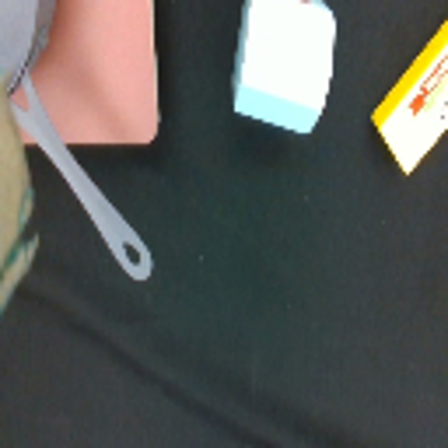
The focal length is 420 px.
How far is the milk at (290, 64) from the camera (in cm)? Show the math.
Actual size ≈ 5.4 cm
Edges: (235, 59), (329, 68)
Apparent size = √((329 - 235)² + (68 - 59)²) = 94 px
Depth = focal length × actual size / apparent size = 420 × 5.4 / 94 = 24.1 cm
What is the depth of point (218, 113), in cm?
31.4
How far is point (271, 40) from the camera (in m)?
0.240
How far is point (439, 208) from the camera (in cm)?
34.0
